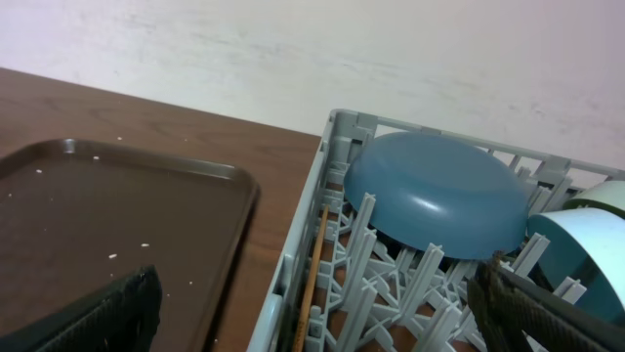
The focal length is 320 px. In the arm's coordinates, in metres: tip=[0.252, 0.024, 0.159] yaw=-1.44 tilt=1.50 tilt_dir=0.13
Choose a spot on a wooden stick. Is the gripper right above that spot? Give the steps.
Wooden stick: at (311, 274)
Going straight down, the gripper lands: below the picture
Error right in the picture ≈ 0.019 m
Error up in the picture ≈ 0.148 m
Picture right, in the arm's axes = (cos(yaw), sin(yaw)) = (cos(-1.44), sin(-1.44)) = (0.130, -0.991)
Picture up, in the arm's axes = (-sin(yaw), cos(yaw)) = (0.991, 0.130)
Move = error right × picture right + error up × picture up = 0.019 × (0.130, -0.991) + 0.148 × (0.991, 0.130) = (0.149, 0.000) m
New position = tip + move = (0.252, 0.024) + (0.149, 0.000) = (0.401, 0.024) m
Length of the move = √(0.149² + 0.000²) = 0.149 m
Lined up (within 0.02 m)? 0.149 ≥ 0.02, so no
